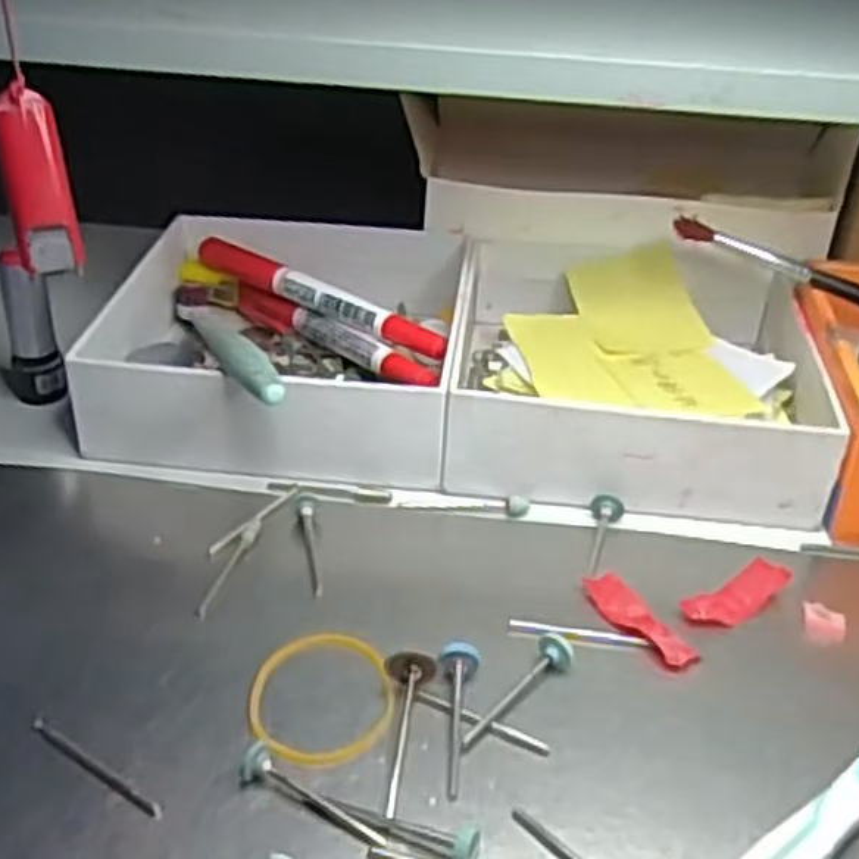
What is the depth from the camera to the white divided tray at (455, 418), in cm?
41.2
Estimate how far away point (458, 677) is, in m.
0.272
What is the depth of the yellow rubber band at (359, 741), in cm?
28.5
